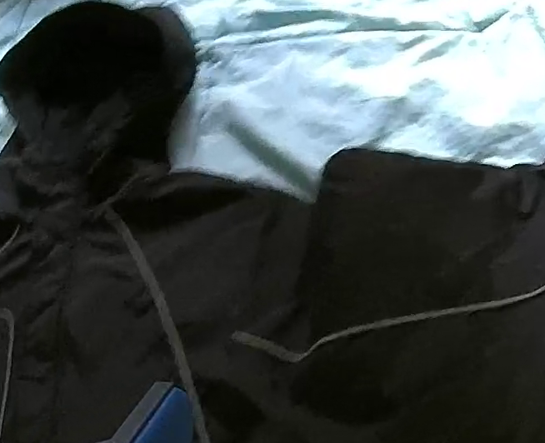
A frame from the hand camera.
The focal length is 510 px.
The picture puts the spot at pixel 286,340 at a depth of 35.0 cm.
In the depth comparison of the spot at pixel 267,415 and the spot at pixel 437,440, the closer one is the spot at pixel 437,440.
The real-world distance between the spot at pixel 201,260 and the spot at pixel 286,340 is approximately 10.5 cm.
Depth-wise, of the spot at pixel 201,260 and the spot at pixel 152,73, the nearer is the spot at pixel 201,260.
